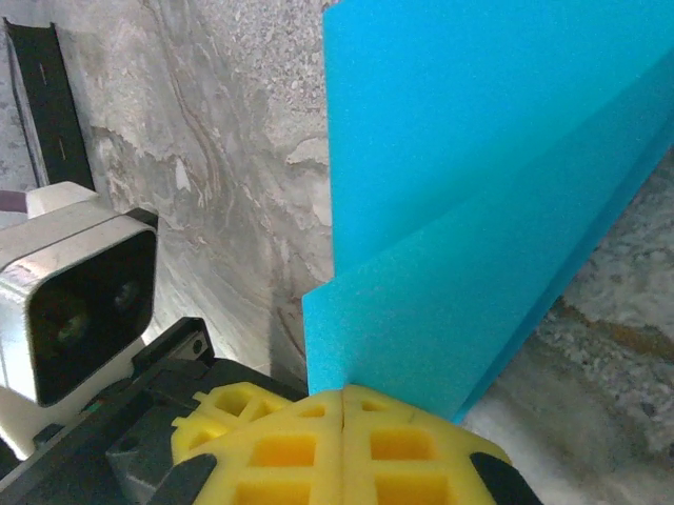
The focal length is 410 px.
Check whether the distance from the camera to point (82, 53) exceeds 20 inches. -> No.
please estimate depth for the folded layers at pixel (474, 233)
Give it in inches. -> 2.9
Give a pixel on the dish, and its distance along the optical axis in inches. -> Not visible.
